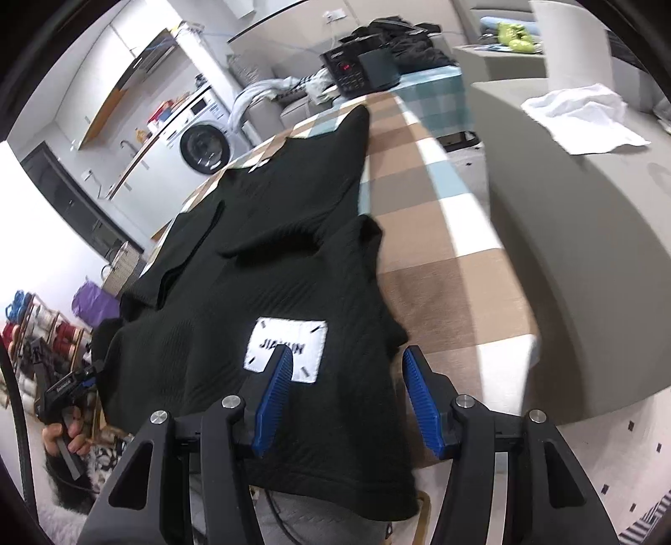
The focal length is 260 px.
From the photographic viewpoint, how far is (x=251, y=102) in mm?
1426

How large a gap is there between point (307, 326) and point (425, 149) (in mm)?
238

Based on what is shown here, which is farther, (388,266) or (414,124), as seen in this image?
(414,124)

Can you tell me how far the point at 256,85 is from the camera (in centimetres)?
140.5

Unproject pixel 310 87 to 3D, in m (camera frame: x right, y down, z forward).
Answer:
(-0.230, -1.298, 1.285)

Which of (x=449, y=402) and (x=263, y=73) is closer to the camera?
(x=449, y=402)

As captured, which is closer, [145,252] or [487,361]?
[487,361]

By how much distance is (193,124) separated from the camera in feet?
5.258

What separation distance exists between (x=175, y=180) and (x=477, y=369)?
2897 millimetres

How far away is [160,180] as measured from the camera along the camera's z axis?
6.600 feet

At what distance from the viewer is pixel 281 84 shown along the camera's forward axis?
146.3 centimetres

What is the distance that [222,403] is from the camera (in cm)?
7.3

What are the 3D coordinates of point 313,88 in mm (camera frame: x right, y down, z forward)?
(-209, -1284, 1278)

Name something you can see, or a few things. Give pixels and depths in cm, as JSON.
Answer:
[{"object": "white sewn label", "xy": [311, 347], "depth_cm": 15.5}]

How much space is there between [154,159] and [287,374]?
2.876 m

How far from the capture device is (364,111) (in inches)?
12.94

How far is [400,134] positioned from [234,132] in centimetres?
187.0

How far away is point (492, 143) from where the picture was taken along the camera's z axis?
0.843ft
